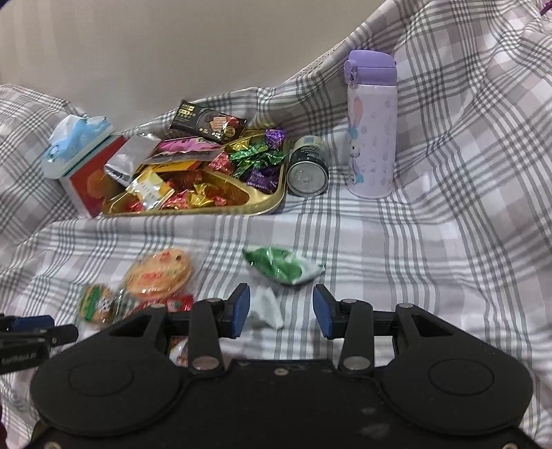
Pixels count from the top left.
farther item, pixel (88, 94) vs pixel (298, 177) ... Pixel (88, 94)
pixel (381, 229) camera distance ... 10.9 in
pixel (414, 203) z-depth ... 12.1 in
depth reading for pixel (299, 404) ... 1.7 in
pixel (276, 317) distance to camera ... 8.2 in
pixel (159, 130) z-depth ... 16.6 in
pixel (414, 203) to pixel (381, 229) dist ... 3.0 in
